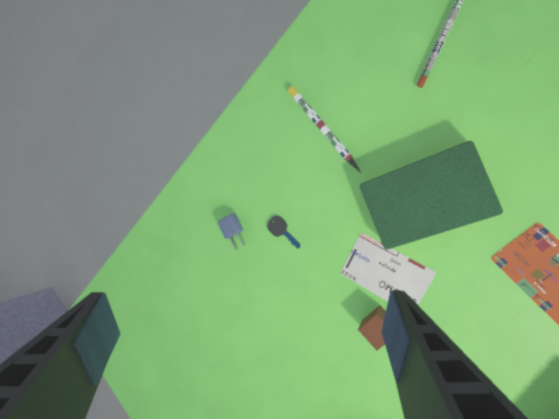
**How far is the sponge @ (431, 196) away from point (73, 287)?**
~211.3 cm

**Which is farther from the spot the photo was taken from, the card @ (386, 270) or point (73, 287)?**
Point (73, 287)

**What's the z-distance of the pen @ (323, 127) from the camera?**
~37.9 cm

**Give the depth of point (421, 2) relative to the camera.**
~33.6 cm

**I'm wondering how far the pen @ (323, 127) is from the card @ (386, 270).**
~17.1 cm

**Is the plug @ (231, 228) or the block @ (374, 327) the nearer one?**
The block

**Estimate how far the key @ (282, 229) lies from the block @ (374, 327) in the physical scene.**
~14.8 cm

